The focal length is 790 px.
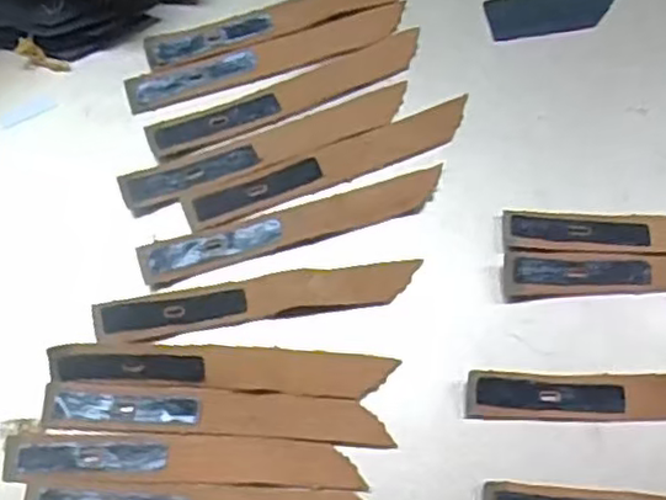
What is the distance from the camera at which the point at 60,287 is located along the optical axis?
30.1 cm

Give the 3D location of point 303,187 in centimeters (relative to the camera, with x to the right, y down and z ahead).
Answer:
(-1.2, -2.5, 32.1)

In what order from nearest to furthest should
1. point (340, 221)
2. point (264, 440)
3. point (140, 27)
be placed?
1. point (264, 440)
2. point (340, 221)
3. point (140, 27)

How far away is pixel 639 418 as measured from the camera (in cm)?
29.2

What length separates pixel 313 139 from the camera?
329 millimetres

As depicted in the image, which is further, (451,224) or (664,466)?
(451,224)

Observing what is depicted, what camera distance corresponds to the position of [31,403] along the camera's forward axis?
0.287m

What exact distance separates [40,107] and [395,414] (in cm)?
19.6

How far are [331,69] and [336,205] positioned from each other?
2.55 inches

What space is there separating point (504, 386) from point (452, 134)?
0.353 feet

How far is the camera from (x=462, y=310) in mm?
307

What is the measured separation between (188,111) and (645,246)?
0.630ft

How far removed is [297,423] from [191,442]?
0.127 ft

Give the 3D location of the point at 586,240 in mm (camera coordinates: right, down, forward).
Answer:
(99, -4, 316)

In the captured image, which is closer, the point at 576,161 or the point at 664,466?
the point at 664,466

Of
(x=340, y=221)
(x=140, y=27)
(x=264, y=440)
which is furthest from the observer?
(x=140, y=27)

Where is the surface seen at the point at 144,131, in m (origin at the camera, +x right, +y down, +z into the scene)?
(-0.079, -0.050, 0.327)

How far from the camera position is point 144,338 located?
0.292 meters

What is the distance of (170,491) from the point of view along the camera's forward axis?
0.278 meters

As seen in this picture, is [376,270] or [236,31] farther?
[236,31]

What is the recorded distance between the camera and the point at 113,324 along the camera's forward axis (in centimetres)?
29.2

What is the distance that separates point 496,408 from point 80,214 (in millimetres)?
177

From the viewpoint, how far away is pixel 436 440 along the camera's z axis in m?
0.288
